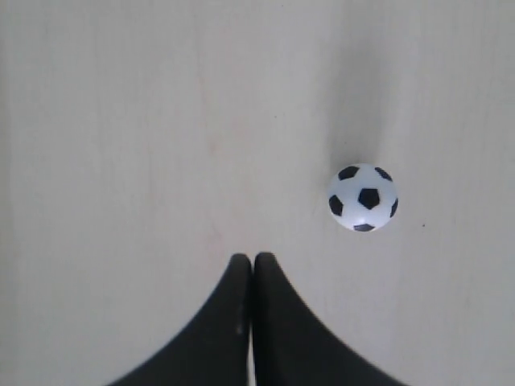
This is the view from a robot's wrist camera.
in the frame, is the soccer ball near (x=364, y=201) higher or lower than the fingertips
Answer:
higher
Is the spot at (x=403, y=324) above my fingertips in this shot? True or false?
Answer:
false
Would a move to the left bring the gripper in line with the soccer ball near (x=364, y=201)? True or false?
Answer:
false
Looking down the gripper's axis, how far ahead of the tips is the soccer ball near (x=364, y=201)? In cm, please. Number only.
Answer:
7.4
